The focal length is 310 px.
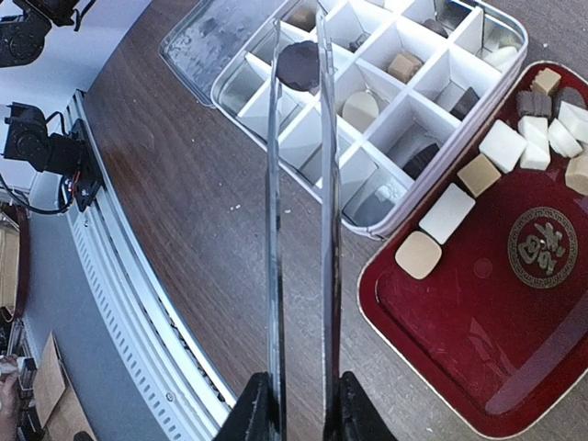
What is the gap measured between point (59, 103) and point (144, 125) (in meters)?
0.380

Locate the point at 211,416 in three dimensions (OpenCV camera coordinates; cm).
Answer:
(-8.7, 19.8, 26.0)

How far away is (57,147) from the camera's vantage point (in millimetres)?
367

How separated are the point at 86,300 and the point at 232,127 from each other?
0.330m

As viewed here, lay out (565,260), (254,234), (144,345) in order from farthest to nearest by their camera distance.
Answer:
(144,345) > (254,234) > (565,260)

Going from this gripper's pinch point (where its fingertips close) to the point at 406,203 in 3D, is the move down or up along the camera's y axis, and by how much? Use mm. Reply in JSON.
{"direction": "up", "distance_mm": 63}

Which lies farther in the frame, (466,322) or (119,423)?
(119,423)

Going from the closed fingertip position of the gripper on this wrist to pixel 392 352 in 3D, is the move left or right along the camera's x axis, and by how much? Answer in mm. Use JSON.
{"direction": "right", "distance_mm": 66}

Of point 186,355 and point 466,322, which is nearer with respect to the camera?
point 466,322

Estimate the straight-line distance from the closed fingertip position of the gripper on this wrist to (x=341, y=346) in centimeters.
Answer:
13.7

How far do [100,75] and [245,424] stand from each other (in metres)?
0.634

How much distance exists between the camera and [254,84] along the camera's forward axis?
0.816 ft

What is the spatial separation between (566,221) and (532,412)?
0.132m

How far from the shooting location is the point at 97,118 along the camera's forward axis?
0.435 meters

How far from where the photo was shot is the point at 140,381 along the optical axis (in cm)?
30.3

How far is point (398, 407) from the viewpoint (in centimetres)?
19.3

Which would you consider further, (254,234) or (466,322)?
(254,234)

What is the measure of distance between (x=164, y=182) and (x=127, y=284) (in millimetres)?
134

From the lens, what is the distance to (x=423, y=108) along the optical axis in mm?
176

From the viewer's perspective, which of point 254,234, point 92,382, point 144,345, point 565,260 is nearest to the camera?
point 565,260

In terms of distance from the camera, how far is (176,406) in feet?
0.904

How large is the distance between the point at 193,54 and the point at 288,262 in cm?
28.6

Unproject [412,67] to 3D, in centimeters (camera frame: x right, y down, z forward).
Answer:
(8.3, -11.0, 19.9)

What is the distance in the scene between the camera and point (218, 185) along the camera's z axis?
0.290 meters

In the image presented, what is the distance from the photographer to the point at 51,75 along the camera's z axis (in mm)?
458

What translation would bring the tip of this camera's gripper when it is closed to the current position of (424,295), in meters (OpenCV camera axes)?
(0.085, -0.002, 0.105)

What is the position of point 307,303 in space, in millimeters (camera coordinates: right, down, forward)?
(7, 66, 236)
